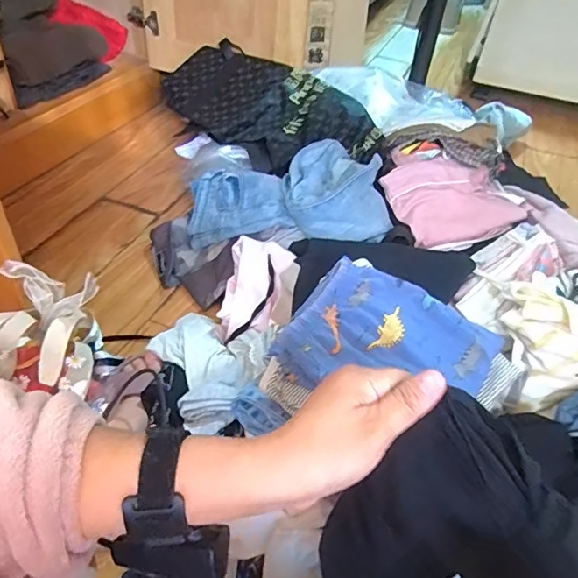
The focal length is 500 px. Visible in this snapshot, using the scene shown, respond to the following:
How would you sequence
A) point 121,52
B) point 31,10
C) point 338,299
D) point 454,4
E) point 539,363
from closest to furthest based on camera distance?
point 338,299 → point 539,363 → point 31,10 → point 121,52 → point 454,4

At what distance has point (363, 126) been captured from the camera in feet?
3.60

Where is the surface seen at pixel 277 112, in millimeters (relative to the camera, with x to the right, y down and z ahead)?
(-28, -422, 1206)

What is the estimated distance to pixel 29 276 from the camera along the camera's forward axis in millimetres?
614

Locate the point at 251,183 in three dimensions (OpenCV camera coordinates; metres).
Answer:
(-0.071, -0.202, 0.965)

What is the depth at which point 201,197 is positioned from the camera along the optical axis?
99.2cm

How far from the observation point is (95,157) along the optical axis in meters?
1.23

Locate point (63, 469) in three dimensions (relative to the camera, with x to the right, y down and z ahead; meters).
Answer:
(-0.121, 0.097, 0.270)

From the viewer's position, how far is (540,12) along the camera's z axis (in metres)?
1.54

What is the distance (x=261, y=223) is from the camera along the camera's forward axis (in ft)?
2.98

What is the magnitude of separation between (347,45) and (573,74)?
0.76m

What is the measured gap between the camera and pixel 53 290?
64.9 cm

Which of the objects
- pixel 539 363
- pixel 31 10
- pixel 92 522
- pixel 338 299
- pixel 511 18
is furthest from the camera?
pixel 511 18

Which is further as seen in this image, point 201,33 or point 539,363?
point 201,33

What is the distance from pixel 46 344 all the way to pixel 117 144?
79.6cm

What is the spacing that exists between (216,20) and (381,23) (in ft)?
4.48

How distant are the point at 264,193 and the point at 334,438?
708 mm

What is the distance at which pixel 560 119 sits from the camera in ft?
5.38

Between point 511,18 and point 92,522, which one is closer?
point 92,522

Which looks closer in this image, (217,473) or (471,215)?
(217,473)

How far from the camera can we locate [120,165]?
1211mm

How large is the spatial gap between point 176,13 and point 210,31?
99 mm

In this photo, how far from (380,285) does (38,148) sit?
91.2cm
